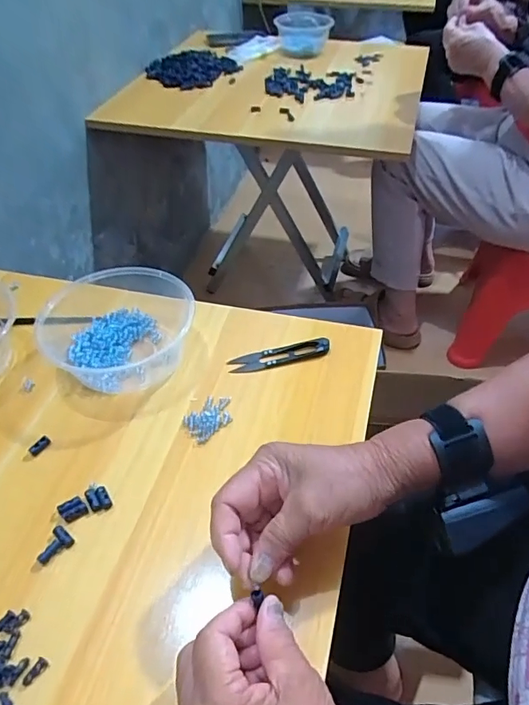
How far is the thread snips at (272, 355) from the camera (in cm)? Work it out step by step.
Edges: (231, 368), (330, 345)
Real size ~ 10.3 cm
Size in pixels = sqrt((330 - 231)**2 + (368 - 345)**2) = 102 px
Focal length ~ 470 px
Depth = focal length * real size / size in pixels = 470 * 10.3 / 102 = 47.5 cm
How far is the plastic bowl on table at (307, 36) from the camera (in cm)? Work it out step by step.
Edges: (274, 23), (333, 23)
Real size ~ 13.7 cm
Size in pixels = 333 - 274 = 59 px
Depth = focal length * real size / size in pixels = 470 * 13.7 / 59 = 109.1 cm
